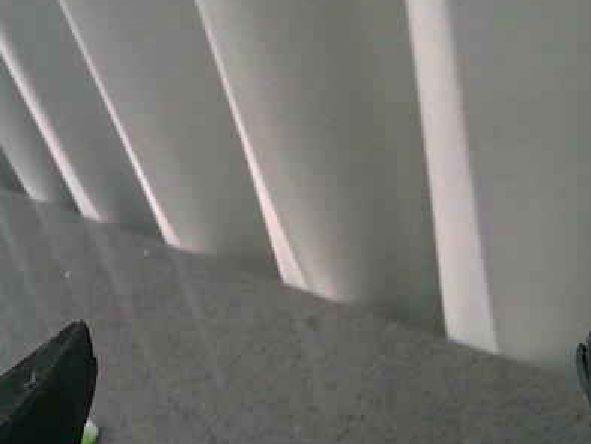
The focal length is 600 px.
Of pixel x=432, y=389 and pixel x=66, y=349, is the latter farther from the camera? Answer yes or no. No
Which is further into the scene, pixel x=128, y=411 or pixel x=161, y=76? pixel x=161, y=76
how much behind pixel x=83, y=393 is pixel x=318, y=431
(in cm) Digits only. 24.4
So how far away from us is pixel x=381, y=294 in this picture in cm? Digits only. 44.2
